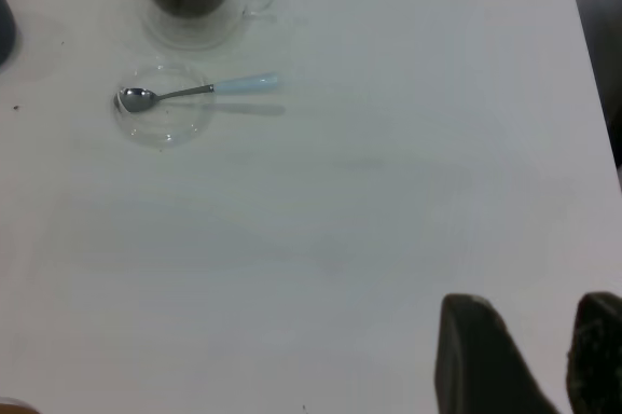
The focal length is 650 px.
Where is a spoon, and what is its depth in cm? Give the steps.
Pixel: (137, 100)
Opposite edges: (119, 101), (277, 85)
Size in the image = √((277 - 119)² + (101 - 85)²) = 159 px
Actual size ≈ 14.1 cm
Distance = focal length × actual size / size in the image = 650 × 14.1 / 159 = 57.6 cm
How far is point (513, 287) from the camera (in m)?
0.498
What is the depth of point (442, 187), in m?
0.542
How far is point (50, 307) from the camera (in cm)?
48.6
